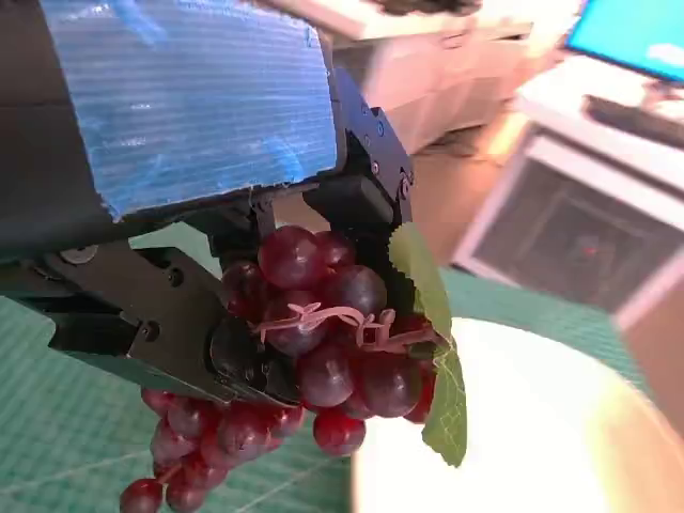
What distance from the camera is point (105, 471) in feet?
0.778

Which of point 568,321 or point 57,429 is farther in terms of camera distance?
point 568,321

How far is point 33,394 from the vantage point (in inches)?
10.19

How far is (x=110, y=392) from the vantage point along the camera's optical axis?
10.70 inches

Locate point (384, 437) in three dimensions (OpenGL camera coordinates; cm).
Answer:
(3.1, -12.7, -29.8)

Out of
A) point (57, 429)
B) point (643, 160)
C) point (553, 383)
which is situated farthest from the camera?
point (643, 160)

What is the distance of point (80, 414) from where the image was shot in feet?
0.843

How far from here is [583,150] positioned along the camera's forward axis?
1120mm

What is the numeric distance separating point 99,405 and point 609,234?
1.382m

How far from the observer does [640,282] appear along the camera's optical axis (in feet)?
4.135

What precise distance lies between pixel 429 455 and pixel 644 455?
15.1cm

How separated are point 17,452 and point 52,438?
0.016 meters

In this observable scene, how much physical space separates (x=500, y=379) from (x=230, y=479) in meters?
0.227

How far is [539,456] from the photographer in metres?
0.318

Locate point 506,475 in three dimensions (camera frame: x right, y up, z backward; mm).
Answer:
(120, -156, -300)

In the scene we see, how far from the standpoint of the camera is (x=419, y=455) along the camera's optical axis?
0.295 m

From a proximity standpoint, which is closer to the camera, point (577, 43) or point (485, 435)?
point (485, 435)

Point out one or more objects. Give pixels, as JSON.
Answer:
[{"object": "green leaf", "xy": [444, 401]}, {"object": "grapes", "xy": [322, 354]}]
